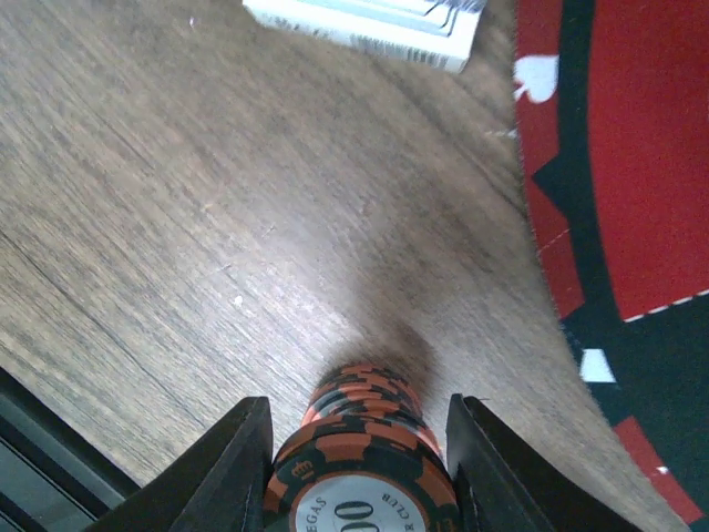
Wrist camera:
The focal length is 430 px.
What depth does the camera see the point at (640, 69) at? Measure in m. Roughly 0.126 m from the viewpoint.
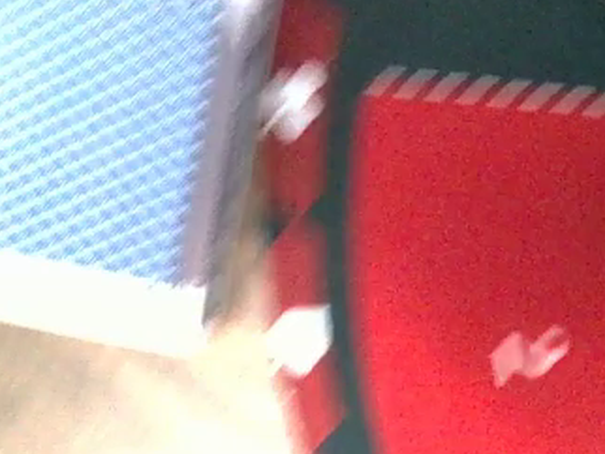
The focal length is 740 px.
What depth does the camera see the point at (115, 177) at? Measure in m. Roughly 0.155 m from the viewpoint.
